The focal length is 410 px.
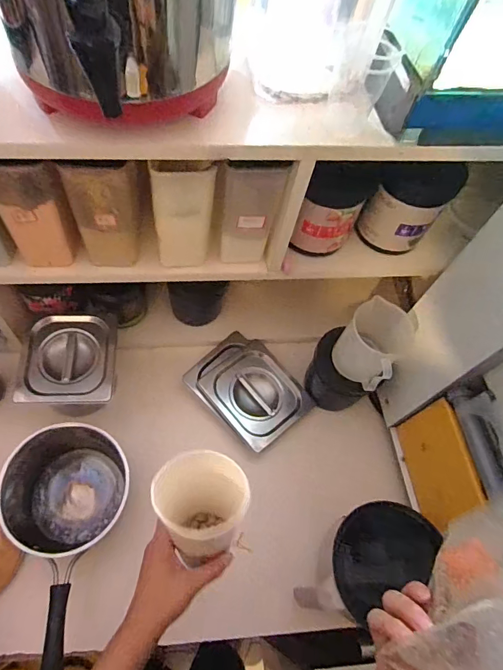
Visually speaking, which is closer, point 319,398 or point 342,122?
point 342,122

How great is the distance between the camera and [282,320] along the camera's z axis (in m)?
1.017

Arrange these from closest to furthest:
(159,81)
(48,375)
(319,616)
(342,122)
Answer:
(159,81) < (342,122) < (319,616) < (48,375)

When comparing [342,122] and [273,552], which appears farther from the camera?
[273,552]

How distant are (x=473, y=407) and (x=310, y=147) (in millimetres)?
408

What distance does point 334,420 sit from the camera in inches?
31.02

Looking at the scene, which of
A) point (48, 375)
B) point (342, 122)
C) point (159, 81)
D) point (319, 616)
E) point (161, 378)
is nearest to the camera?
point (159, 81)

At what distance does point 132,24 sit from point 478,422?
2.028ft

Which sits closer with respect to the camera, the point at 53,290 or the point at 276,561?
the point at 276,561

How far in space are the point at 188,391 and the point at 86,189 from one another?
1.319 ft

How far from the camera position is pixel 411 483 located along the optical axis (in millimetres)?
727

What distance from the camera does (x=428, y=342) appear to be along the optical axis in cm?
65.4

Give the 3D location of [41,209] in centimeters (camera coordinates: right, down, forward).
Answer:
(-27.2, -15.9, 50.4)

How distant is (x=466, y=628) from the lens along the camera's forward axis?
0.287 meters

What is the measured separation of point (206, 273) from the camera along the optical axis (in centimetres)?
67.2

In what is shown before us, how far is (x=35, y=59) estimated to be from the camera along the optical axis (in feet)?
1.307

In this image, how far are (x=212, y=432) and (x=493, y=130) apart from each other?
57.3 cm

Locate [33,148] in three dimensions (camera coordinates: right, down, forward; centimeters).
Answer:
(-24.2, -20.4, 43.4)

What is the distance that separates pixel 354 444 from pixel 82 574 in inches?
20.25

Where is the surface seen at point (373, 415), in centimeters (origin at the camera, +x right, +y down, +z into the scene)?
(22.6, 15.8, 80.2)

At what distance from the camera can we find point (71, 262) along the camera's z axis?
601 millimetres

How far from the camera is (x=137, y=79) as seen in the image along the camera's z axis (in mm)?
424

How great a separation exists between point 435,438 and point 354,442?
0.153m
